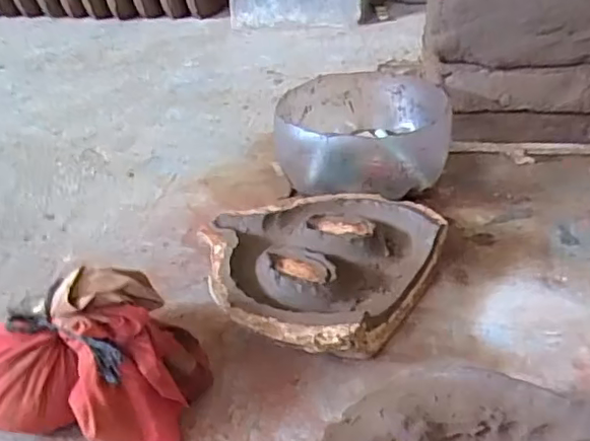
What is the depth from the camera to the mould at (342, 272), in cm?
70.8
